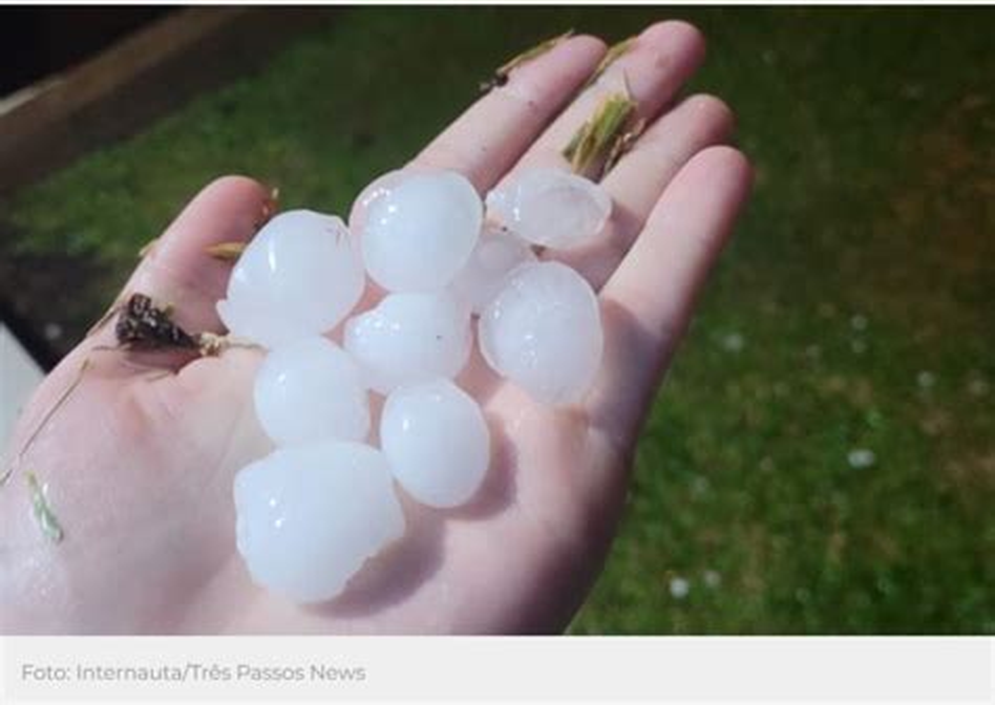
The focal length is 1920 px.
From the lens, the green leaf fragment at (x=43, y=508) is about 42.6 cm away.
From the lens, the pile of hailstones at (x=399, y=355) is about 42.9 cm away.
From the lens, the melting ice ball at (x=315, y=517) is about 40.9 cm away.
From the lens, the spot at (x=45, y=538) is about 42.6 cm away.
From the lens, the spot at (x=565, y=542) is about 42.3 cm away.
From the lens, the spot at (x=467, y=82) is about 61.6 cm away.
